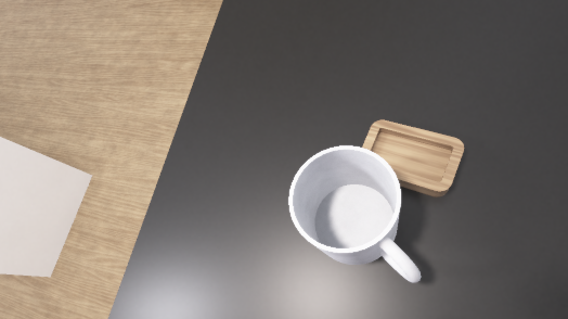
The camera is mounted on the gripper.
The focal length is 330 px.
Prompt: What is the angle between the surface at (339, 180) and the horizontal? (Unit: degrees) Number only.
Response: 90

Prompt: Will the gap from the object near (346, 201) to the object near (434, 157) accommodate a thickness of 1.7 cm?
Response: No

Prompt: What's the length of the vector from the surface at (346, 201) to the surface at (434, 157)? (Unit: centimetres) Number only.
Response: 9.5

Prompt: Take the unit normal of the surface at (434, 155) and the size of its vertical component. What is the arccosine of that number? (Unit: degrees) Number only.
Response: 0

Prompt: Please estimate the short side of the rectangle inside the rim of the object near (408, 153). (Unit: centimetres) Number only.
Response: 3.8

